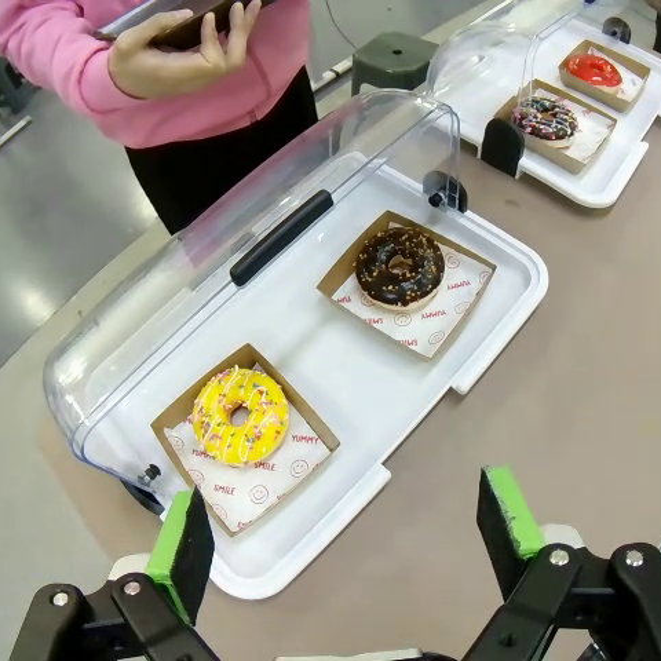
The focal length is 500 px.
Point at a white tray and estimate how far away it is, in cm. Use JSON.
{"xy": [371, 389], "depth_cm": 48.5}
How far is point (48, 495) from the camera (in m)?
1.409
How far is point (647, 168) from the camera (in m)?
0.571
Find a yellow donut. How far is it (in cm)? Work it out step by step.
Position in the image: (236, 389)
Edges: (219, 373), (262, 458)
Size in pixels = sqrt((262 - 219)^2 + (458 - 373)^2) = 95 px
Physical size: about 9.2 cm
Distance from the camera = focal length * physical size / size in pixels = 500 * 9.2 / 95 = 48.4 cm
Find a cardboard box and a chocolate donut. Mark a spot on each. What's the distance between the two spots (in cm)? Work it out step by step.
Cardboard box: pixel (453, 317), depth: about 50.6 cm
Chocolate donut: pixel (401, 265), depth: about 52.4 cm
Gap in the image plane: about 7.7 cm
Depth gap = 52.4 - 50.6 = 1.8 cm
Total distance = sqrt(gap in the image plane^2 + depth gap^2) = sqrt(7.7^2 + 1.8^2) = 7.9 cm
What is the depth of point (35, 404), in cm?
156.6
